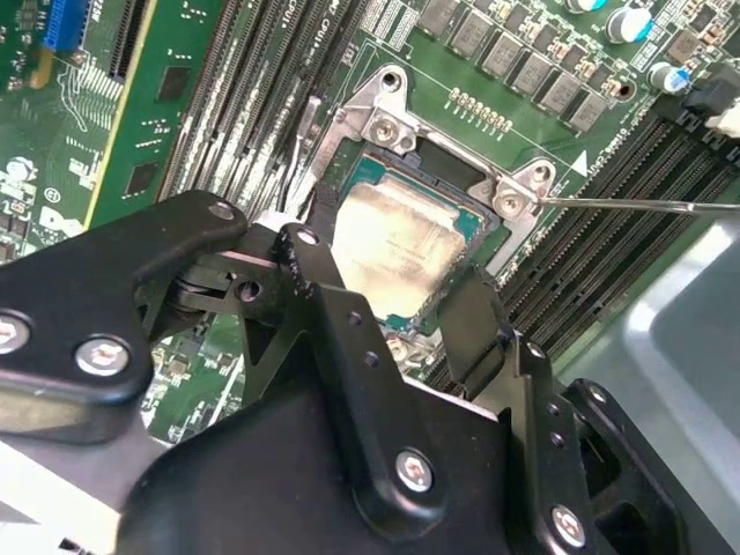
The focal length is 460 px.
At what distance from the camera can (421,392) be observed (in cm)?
8.7

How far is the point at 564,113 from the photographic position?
0.13 metres

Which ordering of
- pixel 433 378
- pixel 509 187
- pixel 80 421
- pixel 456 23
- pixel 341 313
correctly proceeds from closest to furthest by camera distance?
1. pixel 80 421
2. pixel 341 313
3. pixel 456 23
4. pixel 509 187
5. pixel 433 378

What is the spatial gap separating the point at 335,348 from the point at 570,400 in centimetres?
6.6

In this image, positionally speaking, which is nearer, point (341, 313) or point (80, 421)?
point (80, 421)

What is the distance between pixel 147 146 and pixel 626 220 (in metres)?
0.15

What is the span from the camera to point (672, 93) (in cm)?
12.8

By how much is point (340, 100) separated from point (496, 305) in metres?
0.08

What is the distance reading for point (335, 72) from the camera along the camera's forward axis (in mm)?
133

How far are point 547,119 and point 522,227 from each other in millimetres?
35

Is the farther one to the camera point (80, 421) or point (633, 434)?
point (633, 434)

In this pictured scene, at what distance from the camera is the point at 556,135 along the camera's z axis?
0.462 ft

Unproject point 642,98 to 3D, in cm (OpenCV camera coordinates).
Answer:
(8.2, -5.3, 13.5)

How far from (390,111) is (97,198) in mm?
84

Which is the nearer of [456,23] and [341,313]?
[341,313]

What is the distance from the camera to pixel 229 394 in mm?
200

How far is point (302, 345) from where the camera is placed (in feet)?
0.30

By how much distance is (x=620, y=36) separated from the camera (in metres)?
0.12

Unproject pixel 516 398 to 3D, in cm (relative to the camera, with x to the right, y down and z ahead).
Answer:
(3.1, 2.6, 9.5)

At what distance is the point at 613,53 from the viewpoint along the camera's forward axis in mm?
129

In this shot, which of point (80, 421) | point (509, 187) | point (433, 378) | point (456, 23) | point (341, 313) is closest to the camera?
point (80, 421)

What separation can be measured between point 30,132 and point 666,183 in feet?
0.67

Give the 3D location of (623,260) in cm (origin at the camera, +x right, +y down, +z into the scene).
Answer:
(9.1, -0.5, 16.1)
